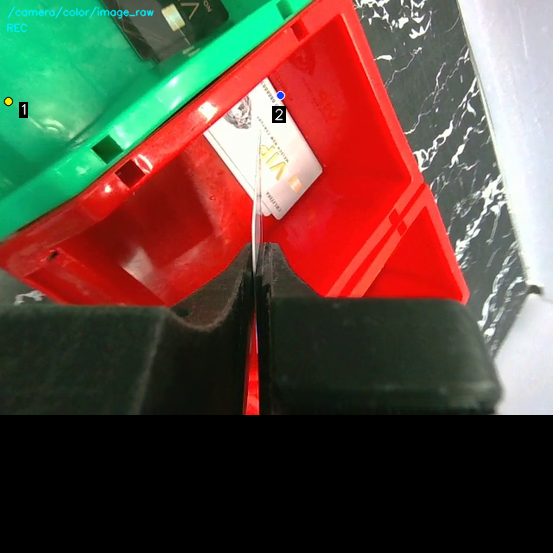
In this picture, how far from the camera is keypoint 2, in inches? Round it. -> 9
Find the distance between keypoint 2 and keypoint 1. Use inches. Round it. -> 6
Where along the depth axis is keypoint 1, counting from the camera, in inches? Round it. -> 6
